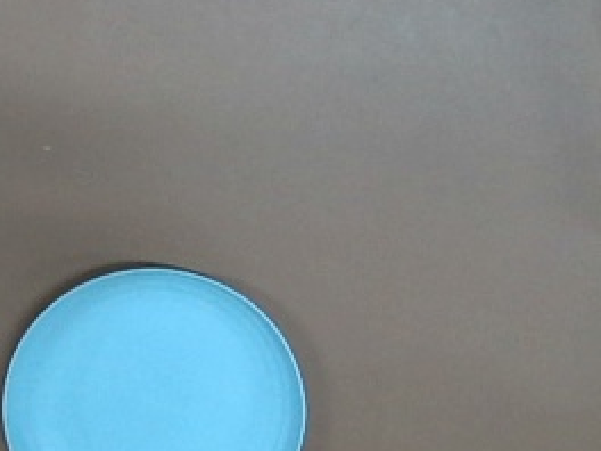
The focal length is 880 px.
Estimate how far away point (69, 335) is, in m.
0.59
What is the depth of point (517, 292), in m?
0.59
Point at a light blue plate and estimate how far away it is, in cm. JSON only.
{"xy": [153, 388], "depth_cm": 60.0}
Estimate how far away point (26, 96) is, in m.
0.57
